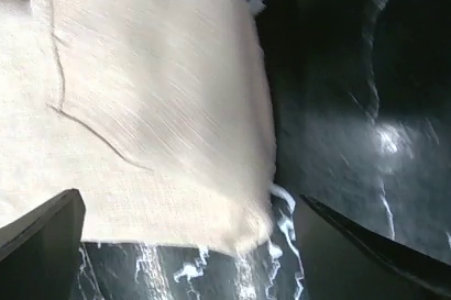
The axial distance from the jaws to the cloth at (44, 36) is 9.9 centimetres.
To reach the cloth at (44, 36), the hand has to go left.
